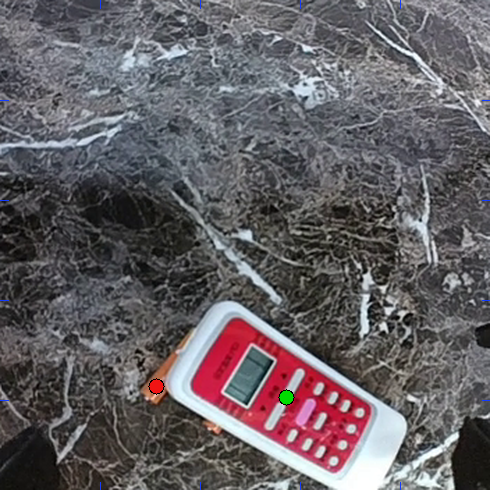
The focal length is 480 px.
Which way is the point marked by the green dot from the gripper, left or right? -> right
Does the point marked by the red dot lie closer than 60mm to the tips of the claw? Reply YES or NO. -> NO
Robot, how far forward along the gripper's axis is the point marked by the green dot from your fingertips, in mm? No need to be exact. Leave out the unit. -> 97
